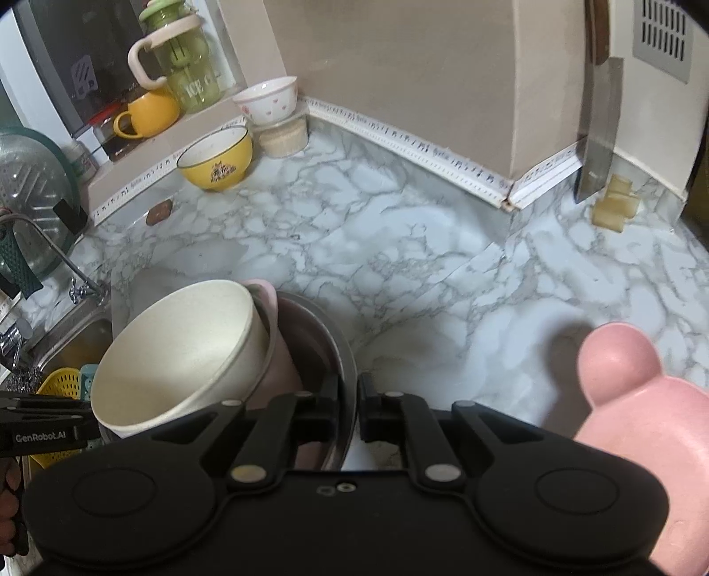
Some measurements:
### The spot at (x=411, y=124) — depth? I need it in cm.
roughly 33.8 centimeters

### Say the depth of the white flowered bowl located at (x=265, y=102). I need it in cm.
roughly 42.9 centimeters

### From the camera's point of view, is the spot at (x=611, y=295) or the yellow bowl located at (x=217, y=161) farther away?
the yellow bowl located at (x=217, y=161)

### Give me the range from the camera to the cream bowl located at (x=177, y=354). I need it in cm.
roughly 18.0 centimeters

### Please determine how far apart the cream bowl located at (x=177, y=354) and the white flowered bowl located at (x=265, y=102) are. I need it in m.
roughly 0.420 meters

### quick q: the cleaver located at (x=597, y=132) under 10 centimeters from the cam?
no

